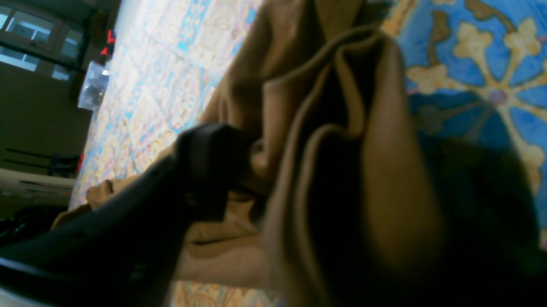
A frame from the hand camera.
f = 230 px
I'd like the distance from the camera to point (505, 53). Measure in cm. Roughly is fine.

~8 centimetres

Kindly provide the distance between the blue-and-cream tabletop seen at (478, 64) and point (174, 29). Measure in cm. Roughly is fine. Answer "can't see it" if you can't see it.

~39 centimetres

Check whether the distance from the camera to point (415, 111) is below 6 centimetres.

no

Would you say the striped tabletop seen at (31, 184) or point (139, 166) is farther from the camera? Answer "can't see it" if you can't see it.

can't see it

